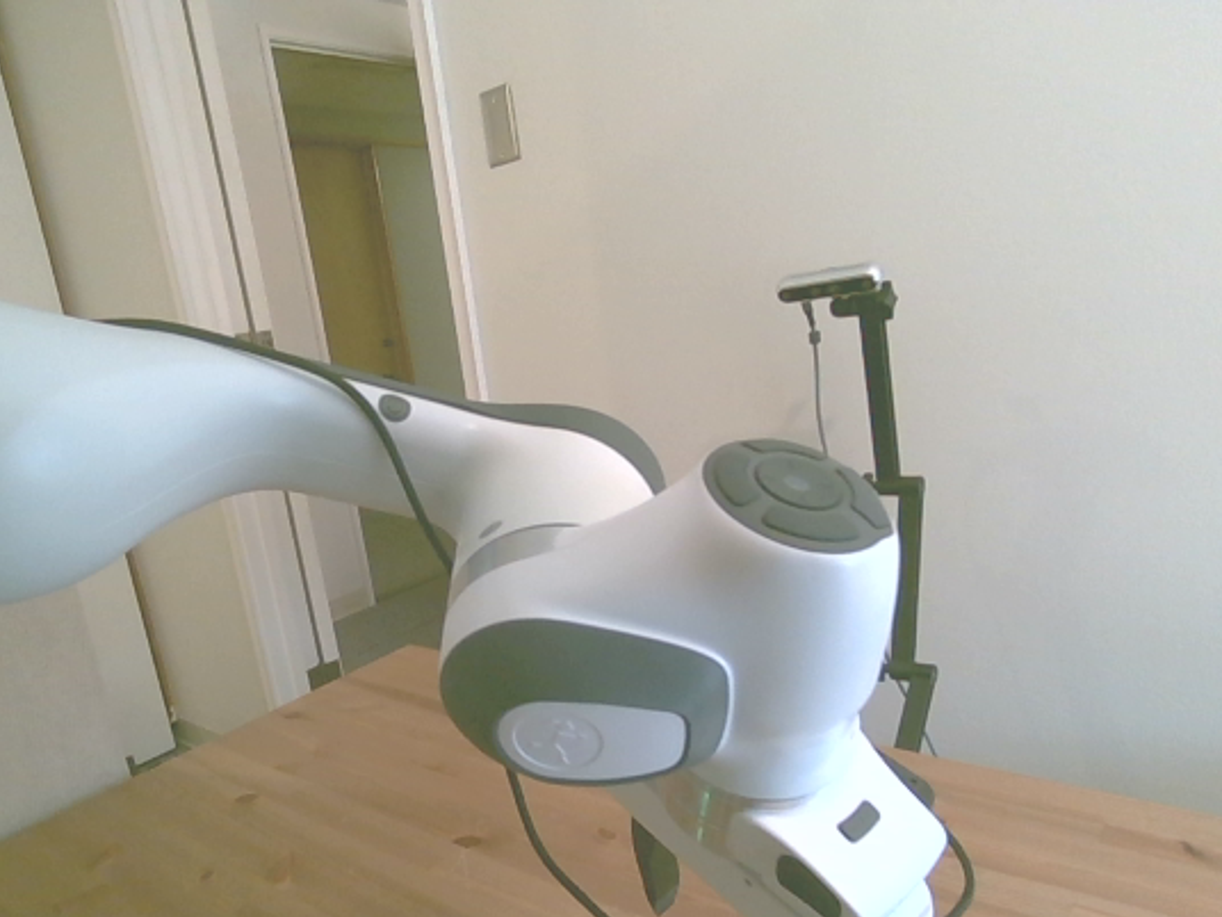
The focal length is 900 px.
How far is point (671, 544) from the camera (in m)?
0.314
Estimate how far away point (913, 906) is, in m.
0.381
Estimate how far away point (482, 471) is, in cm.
40.5
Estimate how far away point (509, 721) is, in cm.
32.8
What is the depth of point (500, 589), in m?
0.330
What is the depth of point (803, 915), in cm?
41.2
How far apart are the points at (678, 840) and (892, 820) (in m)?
0.127
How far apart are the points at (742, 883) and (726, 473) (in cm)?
23.2
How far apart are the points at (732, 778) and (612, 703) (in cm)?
8.5
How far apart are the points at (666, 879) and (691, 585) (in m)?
0.289
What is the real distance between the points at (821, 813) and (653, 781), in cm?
11.4
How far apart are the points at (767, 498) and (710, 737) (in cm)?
9.3
